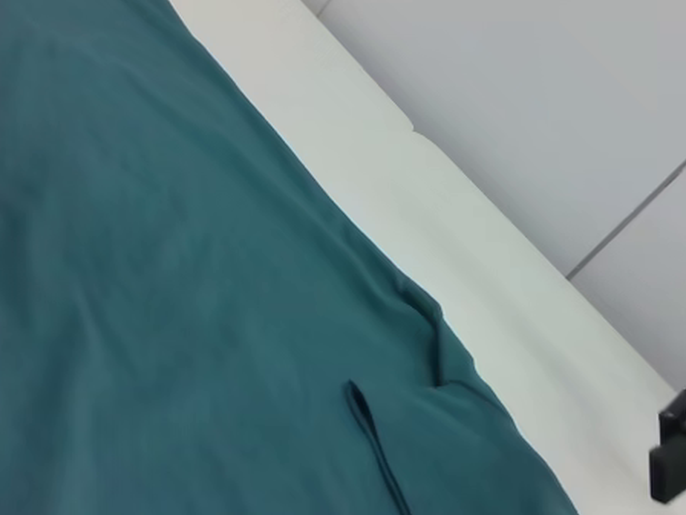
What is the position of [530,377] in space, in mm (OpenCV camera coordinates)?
(122, 78, 603)

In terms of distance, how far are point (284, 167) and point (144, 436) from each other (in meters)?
0.288

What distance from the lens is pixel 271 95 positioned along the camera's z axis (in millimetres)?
690

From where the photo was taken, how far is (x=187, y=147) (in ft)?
1.681

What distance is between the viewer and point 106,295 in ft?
1.183

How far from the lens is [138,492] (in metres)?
0.293

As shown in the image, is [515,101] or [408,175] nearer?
[408,175]

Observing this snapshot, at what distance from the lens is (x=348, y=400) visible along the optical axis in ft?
1.379

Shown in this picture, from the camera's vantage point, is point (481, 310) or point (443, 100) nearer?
point (481, 310)

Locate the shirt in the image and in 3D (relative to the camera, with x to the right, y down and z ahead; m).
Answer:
(103, 307), at (-0.090, 0.019, 0.354)

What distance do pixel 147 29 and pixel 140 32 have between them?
0.011 metres

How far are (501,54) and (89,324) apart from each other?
66.0cm

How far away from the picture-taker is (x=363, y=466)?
390 millimetres

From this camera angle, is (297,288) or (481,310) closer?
(297,288)

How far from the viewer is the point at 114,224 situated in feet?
1.326

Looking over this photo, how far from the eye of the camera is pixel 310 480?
357 millimetres

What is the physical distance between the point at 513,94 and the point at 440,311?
440 millimetres

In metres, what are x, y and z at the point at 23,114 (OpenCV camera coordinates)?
(-0.143, -0.064, 0.427)
